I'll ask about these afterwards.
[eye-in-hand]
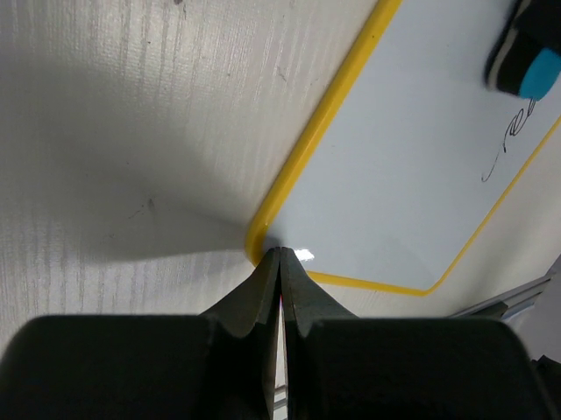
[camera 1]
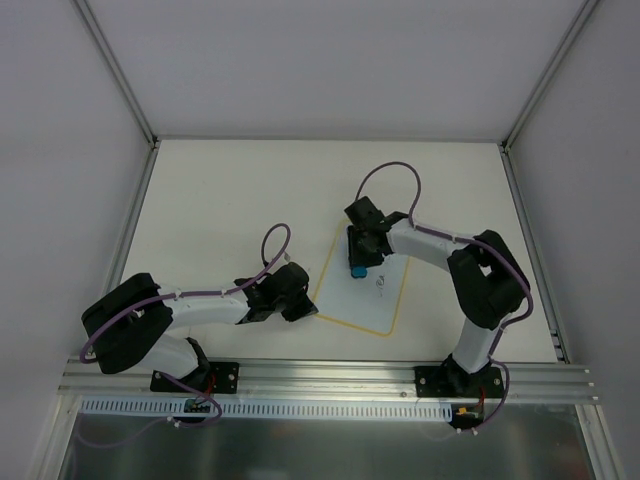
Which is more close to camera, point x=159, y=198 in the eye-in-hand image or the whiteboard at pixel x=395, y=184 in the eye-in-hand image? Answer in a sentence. That's point x=159, y=198 in the eye-in-hand image.
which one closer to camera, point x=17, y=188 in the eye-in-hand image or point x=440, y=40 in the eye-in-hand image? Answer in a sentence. Point x=17, y=188 in the eye-in-hand image is closer.
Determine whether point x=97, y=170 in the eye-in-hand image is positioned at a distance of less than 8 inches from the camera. yes
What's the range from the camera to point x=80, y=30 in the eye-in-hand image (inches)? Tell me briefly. About 3.1 inches from the camera.
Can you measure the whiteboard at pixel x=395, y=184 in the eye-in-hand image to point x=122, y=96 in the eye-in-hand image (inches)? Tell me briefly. Roughly 5.3 inches in a straight line.
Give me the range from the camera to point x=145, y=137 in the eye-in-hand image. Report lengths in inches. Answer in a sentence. The camera is 3.9 inches from point x=145, y=137 in the eye-in-hand image.
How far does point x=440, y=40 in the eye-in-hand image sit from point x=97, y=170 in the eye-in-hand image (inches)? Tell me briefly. Roughly 5.6 inches in a straight line.
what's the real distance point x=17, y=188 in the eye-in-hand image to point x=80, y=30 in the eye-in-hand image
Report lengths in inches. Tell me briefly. ~1.7 inches
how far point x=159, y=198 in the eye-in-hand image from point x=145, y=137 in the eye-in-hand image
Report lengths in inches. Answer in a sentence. They're about 0.8 inches apart.
